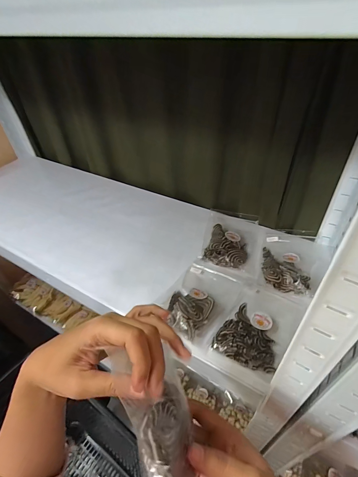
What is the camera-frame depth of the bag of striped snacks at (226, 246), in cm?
49.3
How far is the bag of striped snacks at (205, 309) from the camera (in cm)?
40.0
